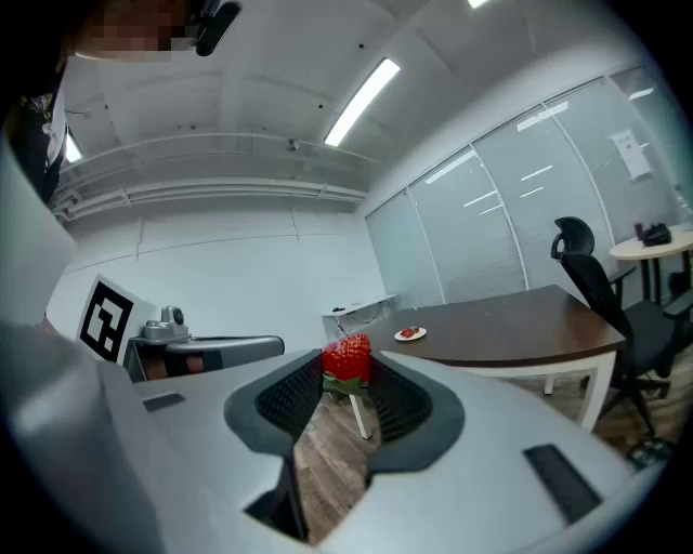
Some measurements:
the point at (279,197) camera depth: 254.1 centimetres
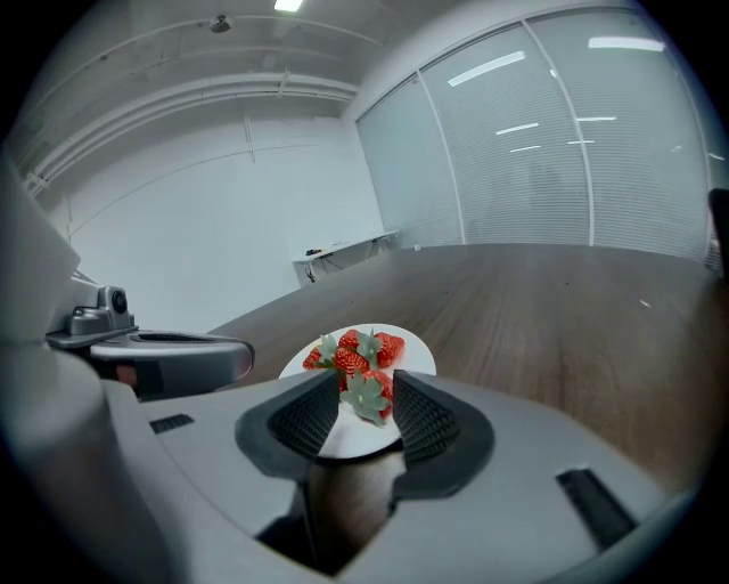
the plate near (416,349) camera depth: 15.7 centimetres
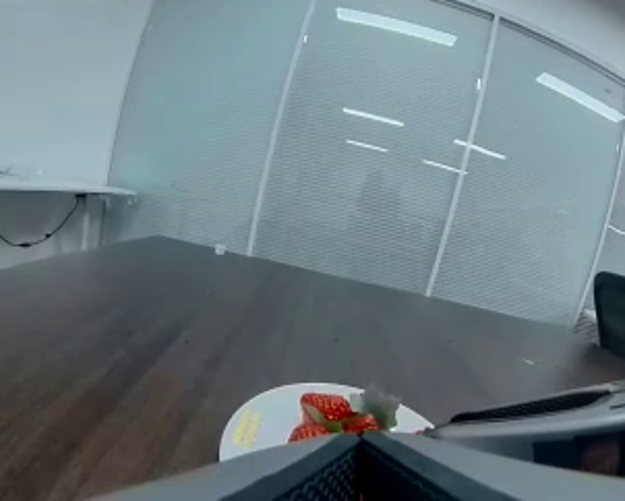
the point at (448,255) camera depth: 163.8 centimetres
